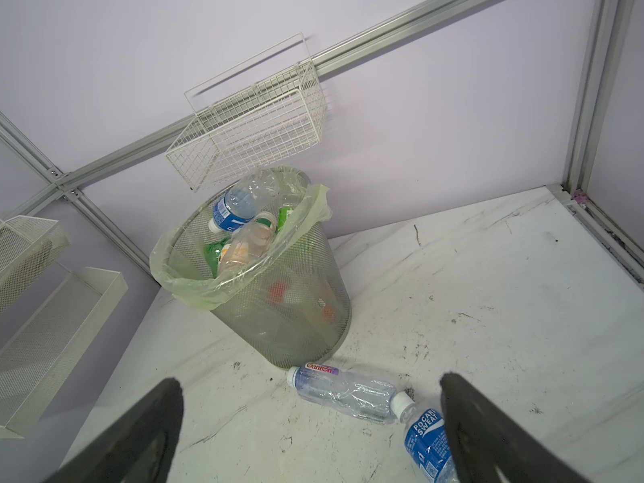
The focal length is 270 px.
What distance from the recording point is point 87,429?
611 millimetres

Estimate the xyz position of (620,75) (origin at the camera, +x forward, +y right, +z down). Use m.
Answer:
(0.455, 0.479, -0.251)

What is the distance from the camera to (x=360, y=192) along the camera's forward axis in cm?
67.6

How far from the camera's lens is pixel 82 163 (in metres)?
0.665

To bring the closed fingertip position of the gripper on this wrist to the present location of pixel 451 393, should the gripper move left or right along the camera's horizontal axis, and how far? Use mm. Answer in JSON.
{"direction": "right", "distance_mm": 47}

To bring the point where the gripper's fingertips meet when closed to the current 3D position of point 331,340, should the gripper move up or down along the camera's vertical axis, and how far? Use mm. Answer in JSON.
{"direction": "down", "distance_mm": 120}

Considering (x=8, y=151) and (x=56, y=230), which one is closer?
(x=56, y=230)

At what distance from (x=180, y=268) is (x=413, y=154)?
518 mm

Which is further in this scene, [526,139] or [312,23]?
[526,139]

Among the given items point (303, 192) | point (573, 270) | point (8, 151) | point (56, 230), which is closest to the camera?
point (303, 192)

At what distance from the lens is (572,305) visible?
1.447ft

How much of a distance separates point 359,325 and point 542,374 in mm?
276

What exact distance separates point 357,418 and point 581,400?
0.960 ft

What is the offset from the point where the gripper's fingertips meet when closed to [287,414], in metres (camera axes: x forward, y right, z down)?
(0.386, -0.057, 0.236)

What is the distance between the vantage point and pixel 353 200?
27.32 inches

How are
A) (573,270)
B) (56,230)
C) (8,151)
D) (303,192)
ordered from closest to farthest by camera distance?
(303,192) < (573,270) < (56,230) < (8,151)

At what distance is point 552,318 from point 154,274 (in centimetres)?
59.7

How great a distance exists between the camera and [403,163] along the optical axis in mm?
620

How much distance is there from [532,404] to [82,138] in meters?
0.994

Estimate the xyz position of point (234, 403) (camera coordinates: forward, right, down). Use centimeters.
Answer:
(52.7, -17.1, 29.5)

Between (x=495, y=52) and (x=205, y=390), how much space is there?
32.33 inches

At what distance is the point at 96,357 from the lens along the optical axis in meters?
0.717

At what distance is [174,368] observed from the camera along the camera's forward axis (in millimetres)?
641

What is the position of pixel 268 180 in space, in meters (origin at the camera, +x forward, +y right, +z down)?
(0.505, -0.103, -0.109)

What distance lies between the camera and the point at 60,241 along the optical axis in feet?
1.863

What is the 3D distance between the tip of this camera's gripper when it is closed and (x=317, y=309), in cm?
35.2

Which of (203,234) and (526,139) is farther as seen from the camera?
(526,139)
